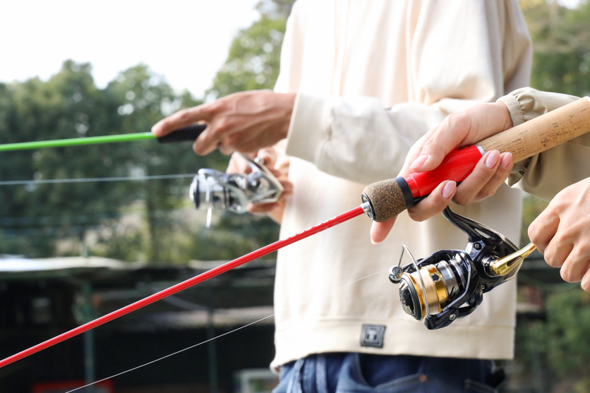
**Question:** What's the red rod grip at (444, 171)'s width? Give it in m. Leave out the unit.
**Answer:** 0.022

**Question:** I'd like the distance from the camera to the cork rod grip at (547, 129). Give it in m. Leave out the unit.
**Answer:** 1.014

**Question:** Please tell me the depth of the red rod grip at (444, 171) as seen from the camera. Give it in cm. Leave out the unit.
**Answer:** 101.0

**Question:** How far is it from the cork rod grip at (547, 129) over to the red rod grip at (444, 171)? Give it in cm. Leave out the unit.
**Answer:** 9.0

